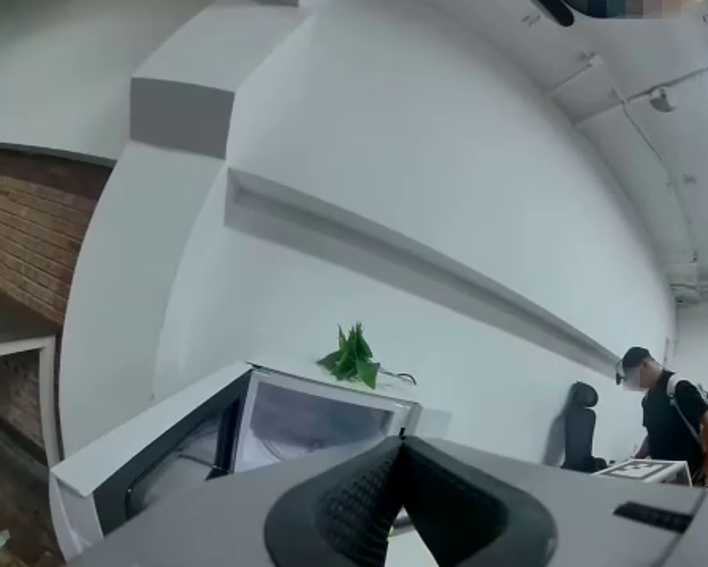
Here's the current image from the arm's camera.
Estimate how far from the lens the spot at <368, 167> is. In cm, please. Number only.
79.7

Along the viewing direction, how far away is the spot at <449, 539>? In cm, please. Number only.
5.3

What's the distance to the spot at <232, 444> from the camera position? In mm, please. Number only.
342

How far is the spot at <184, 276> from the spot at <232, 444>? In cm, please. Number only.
52.6

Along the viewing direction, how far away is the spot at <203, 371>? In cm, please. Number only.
77.2

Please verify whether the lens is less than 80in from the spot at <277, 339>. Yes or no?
yes

